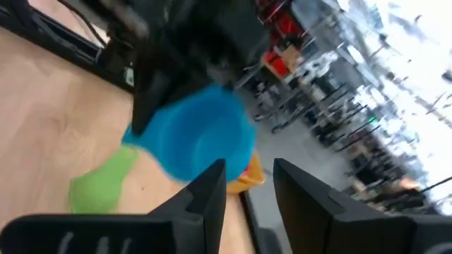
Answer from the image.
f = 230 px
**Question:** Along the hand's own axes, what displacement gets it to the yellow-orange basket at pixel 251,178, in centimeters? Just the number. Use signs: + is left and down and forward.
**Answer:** (-4.4, 22.5, 33.9)

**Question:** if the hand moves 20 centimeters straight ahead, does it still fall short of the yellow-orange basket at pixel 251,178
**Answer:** yes

